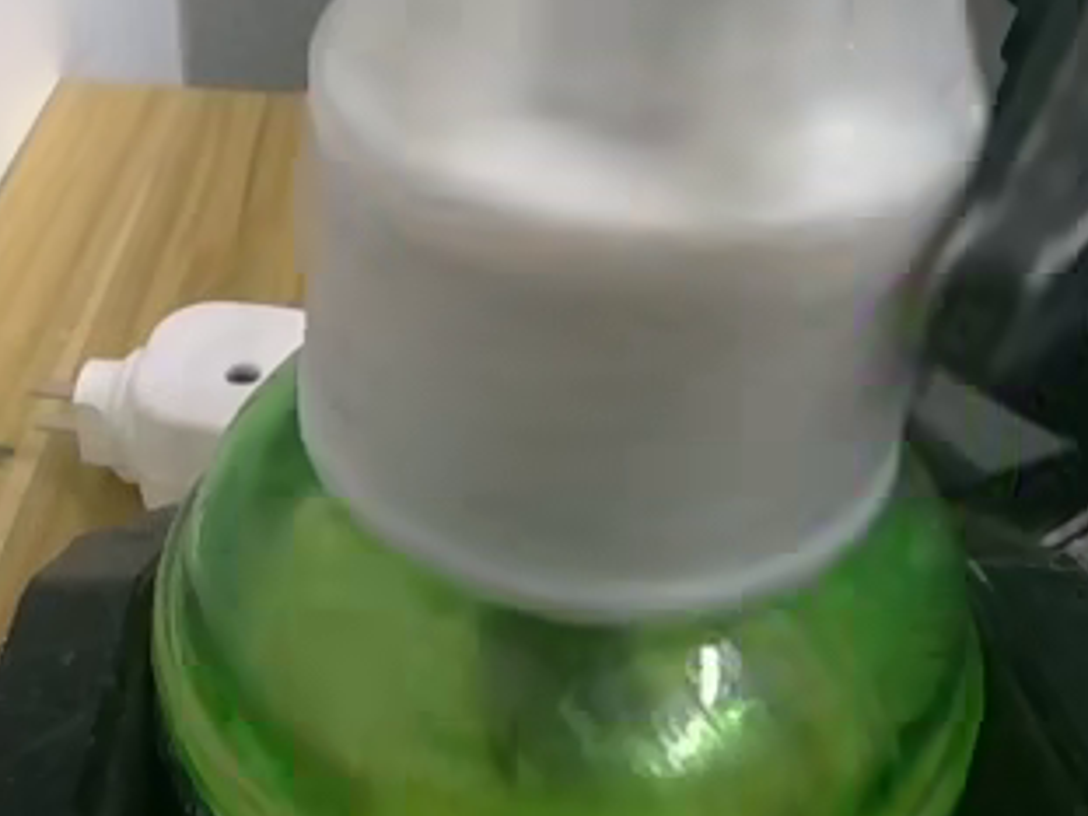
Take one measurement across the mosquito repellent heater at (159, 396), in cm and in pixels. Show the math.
True span ≈ 5.7 cm
Opposite edges: (106, 468), (229, 302)
Span in pixels = √((229 - 106)² + (468 - 302)²) = 207 px
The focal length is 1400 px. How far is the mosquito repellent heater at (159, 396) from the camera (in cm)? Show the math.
Depth = focal length × true span / span in pixels = 1400 × 5.7 / 207 = 38.6 cm
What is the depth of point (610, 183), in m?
0.050
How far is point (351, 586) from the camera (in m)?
0.060
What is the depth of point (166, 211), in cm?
51.6
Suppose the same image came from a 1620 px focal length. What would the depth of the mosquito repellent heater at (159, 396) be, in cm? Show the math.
Depth = focal length × true span / span in pixels = 1620 × 5.7 / 207 = 44.6 cm
